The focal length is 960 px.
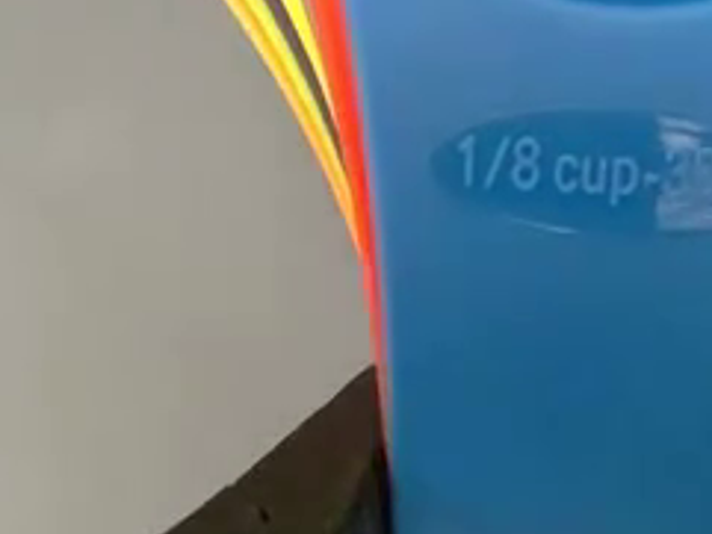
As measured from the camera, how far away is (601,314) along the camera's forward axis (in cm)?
7.3

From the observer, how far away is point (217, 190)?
25.4 cm

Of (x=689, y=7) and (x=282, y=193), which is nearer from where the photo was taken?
(x=689, y=7)

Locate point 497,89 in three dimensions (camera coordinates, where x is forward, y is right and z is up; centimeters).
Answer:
(6.8, 1.0, 1.3)

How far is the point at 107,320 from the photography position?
260mm

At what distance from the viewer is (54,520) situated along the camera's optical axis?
0.875 feet

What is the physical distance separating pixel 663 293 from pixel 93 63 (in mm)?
212

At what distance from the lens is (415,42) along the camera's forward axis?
2.68 inches

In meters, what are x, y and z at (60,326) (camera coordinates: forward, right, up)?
(0.262, -0.076, -0.015)

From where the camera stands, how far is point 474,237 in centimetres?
7.2

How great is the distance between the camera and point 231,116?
0.25 metres

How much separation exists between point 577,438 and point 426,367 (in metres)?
0.01

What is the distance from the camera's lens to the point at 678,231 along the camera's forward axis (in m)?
0.07

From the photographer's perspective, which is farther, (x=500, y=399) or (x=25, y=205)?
(x=25, y=205)

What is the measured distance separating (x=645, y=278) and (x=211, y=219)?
0.19 metres

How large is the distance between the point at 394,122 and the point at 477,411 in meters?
0.03

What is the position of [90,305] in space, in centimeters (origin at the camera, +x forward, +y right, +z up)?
(26.0, -6.8, -1.0)

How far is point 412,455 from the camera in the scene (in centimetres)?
8.0

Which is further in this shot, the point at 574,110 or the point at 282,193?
the point at 282,193

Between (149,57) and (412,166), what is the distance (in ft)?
0.65
